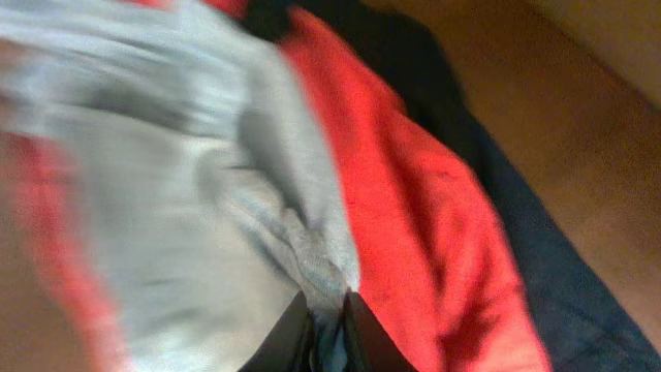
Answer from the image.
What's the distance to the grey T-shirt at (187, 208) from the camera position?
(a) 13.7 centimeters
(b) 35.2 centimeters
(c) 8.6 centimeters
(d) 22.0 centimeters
d
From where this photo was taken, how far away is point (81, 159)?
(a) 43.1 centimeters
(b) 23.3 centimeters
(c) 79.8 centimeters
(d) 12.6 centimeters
b
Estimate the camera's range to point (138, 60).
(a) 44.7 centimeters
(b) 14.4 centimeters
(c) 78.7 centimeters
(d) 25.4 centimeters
d
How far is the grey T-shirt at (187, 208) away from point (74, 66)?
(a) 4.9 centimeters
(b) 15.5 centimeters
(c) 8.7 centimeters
b
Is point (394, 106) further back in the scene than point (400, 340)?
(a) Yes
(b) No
a
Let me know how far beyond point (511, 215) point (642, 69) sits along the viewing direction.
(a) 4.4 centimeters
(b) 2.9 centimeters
a
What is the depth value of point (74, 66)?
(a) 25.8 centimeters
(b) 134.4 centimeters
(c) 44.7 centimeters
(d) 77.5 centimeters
a
